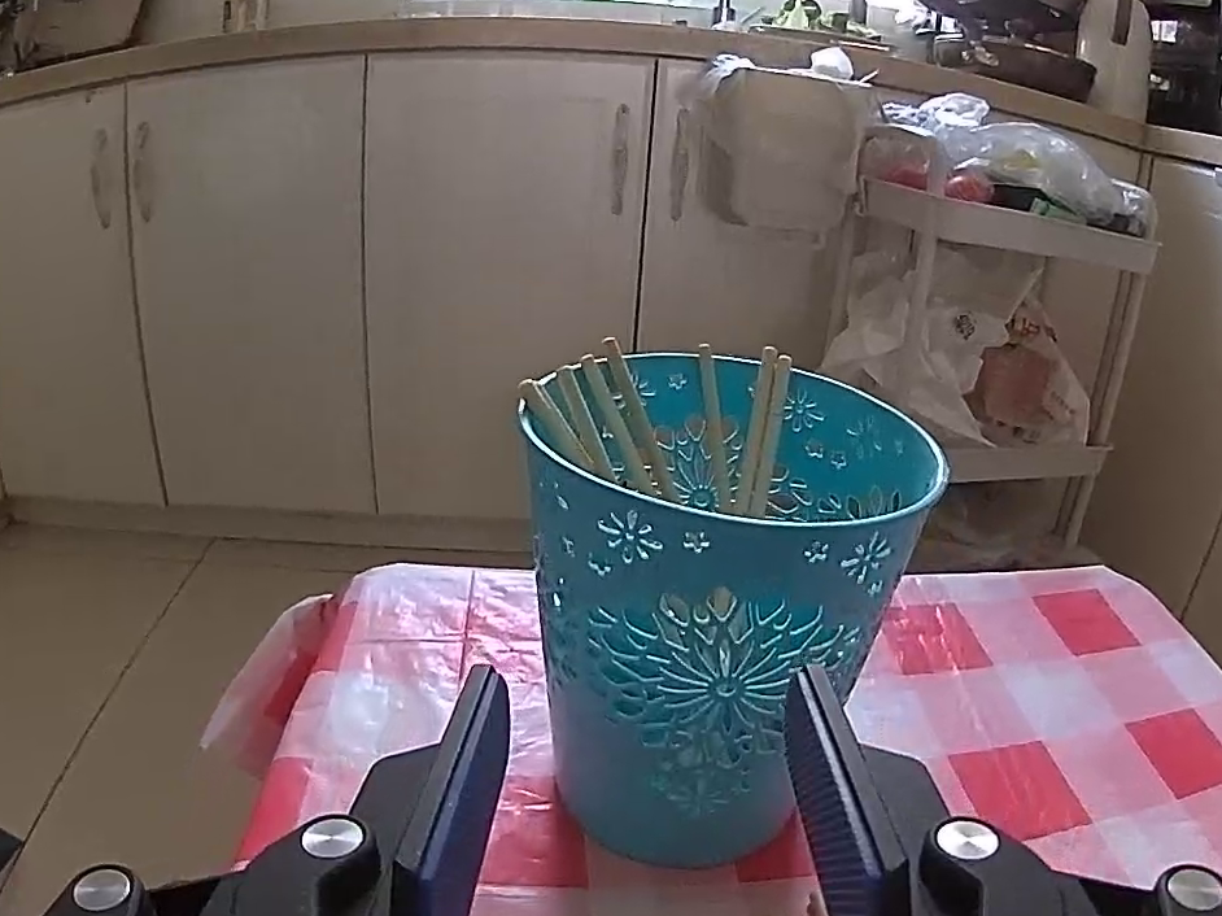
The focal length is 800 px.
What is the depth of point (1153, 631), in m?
0.41
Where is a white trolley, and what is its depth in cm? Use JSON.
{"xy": [1009, 221], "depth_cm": 74.2}
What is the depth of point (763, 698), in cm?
22.7
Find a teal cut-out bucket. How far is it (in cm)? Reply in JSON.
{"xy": [712, 626], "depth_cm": 21.2}
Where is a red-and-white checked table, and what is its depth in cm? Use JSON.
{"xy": [1099, 755], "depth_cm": 32.8}
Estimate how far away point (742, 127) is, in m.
0.84
